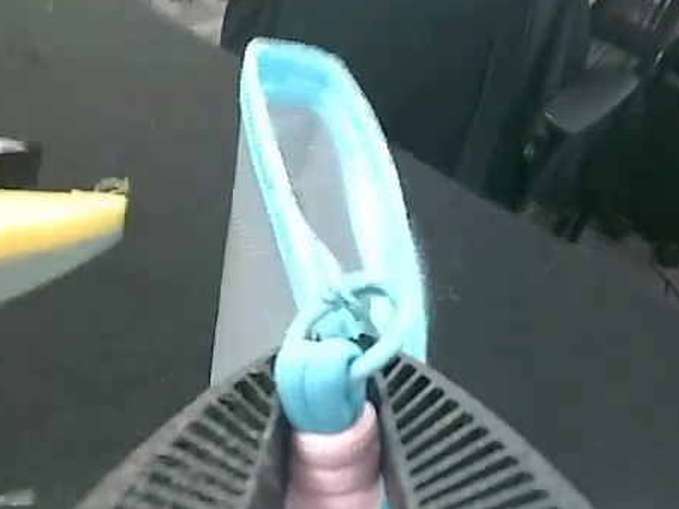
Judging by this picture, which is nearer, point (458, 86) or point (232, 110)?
point (232, 110)

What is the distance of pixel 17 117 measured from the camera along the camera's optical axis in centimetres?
47.9

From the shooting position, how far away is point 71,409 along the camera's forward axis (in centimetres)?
33.5

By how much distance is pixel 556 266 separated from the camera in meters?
0.456

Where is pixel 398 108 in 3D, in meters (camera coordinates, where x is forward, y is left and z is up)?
(0.791, -0.070, 0.171)

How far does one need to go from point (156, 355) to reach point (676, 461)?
283mm

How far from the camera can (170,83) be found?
53.5 cm

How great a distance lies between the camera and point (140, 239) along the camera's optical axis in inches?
16.44

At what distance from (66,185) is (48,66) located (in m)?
0.140

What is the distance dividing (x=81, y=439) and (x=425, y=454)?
269 mm

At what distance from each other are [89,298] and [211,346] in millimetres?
73

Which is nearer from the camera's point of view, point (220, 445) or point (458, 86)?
point (220, 445)

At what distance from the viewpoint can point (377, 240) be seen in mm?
143

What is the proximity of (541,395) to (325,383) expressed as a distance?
11.77 inches

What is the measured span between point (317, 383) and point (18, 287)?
0.075 meters

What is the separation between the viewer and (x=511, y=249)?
0.461m

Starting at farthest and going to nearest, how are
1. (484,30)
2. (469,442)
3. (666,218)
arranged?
(666,218) → (484,30) → (469,442)

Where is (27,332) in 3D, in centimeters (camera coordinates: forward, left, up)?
(36.1, 15.9, -4.0)

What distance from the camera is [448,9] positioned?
27.41 inches

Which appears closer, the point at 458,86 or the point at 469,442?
the point at 469,442

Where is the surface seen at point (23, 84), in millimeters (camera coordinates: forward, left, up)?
(506, 228, 123)

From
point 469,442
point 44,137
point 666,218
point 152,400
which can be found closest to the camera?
point 469,442

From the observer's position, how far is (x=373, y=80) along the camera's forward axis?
2.583ft
